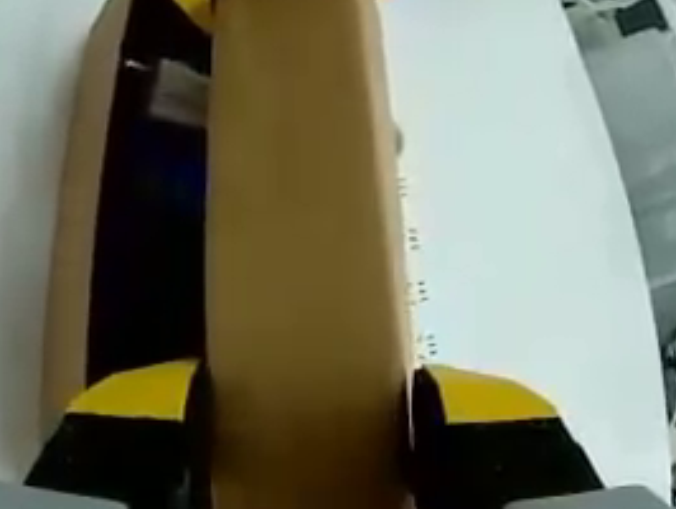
- Please compute the straight-line distance between pixel (573,444) and pixel (598,288).
Options: 252.5 centimeters | 65.9 centimeters | 161.4 centimeters | 103.1 centimeters
- 65.9 centimeters
- What distance separates pixel (321,181) from pixel (214,52)?
Options: 8.0 centimeters | 2.9 centimeters | 4.9 centimeters
- 4.9 centimeters
- Say which is more distant from the camera: pixel (362,505) or pixel (214,52).
Options: pixel (214,52) | pixel (362,505)
- pixel (214,52)
- Tell me the distance between the camera and pixel (321,181).
Options: 11.9 centimeters | 6.7 centimeters | 3.7 centimeters
- 11.9 centimeters
- From the camera's viewpoint, is pixel (64,54) closer in than pixel (573,444)?
Options: Yes | No
- No
- distance from camera to pixel (664,464)?
Options: 77.0 centimeters | 274.8 centimeters | 145.5 centimeters
- 77.0 centimeters
- Work out how far pixel (598,288) is from the camera's viewpoint.
Options: 66.4 centimeters | 127.6 centimeters
- 66.4 centimeters
